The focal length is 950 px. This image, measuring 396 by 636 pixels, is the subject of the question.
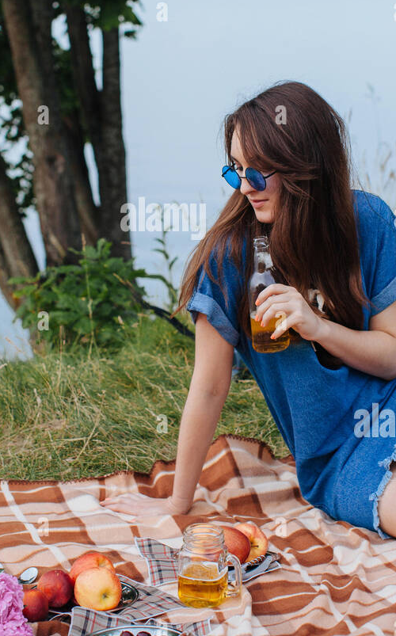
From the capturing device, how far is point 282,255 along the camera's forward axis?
9.79 feet

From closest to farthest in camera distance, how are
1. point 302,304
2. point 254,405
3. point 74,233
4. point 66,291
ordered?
point 302,304 → point 254,405 → point 66,291 → point 74,233

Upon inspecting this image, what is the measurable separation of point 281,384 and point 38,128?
5.37 m

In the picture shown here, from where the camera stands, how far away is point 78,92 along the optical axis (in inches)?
354

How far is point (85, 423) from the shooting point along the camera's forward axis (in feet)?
14.0

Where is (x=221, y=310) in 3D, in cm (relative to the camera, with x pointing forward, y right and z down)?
(305, 7, -3)

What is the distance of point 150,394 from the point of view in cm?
461

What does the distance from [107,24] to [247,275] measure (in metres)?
4.51

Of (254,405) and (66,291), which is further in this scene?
(66,291)

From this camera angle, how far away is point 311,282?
3053 millimetres

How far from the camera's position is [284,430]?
3323 mm

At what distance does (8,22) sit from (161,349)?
3.89 m

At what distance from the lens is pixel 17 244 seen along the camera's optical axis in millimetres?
9025

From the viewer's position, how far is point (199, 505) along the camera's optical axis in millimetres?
3462

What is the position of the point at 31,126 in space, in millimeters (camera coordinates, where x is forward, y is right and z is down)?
(7995, -1427, -1640)

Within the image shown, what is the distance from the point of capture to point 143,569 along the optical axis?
9.94 ft

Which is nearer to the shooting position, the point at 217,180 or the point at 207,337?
the point at 207,337

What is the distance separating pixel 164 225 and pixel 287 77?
2204mm

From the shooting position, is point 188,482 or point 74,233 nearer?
point 188,482

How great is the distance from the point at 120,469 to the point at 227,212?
140cm

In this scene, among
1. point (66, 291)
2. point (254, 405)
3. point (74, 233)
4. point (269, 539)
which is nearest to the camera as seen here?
point (269, 539)

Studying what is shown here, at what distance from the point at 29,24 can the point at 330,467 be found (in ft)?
18.7

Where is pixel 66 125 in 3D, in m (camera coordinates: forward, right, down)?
(9.25, -1.30, -1.90)
